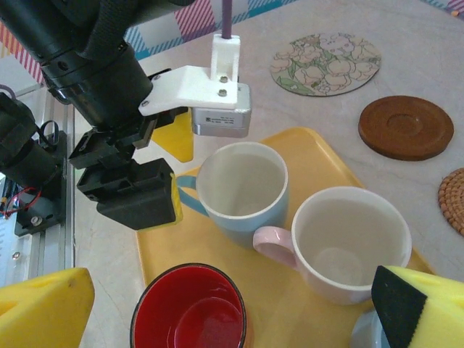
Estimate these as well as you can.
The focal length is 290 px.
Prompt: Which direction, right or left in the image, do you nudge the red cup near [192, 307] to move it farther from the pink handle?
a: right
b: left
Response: b

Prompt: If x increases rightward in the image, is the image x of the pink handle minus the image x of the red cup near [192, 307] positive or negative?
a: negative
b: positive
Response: b

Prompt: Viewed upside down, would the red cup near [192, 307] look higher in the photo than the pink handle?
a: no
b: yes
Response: b

